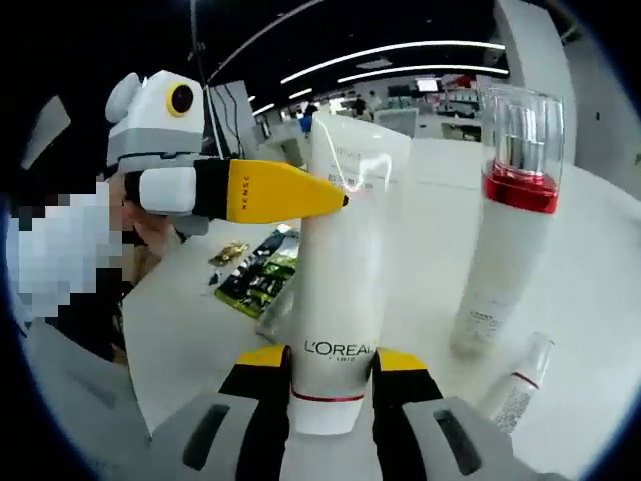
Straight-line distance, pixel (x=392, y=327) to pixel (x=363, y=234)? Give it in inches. Approx. 4.4 inches
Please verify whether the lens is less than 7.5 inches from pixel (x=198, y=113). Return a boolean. True
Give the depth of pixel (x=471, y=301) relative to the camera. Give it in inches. Approx. 4.0 inches
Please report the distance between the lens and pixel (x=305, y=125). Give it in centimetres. Approx. 260.1 centimetres
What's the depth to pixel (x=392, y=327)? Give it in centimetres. Approx. 16.4 centimetres
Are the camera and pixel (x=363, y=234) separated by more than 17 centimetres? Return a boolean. False
